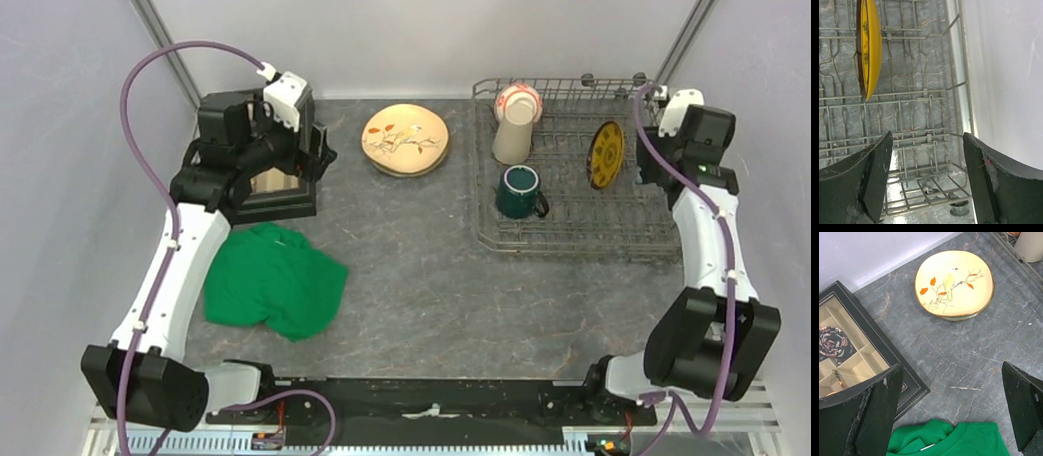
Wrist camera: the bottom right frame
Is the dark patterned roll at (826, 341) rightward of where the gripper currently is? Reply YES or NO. NO.
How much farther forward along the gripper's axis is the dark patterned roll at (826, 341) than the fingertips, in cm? 17.7 centimetres.
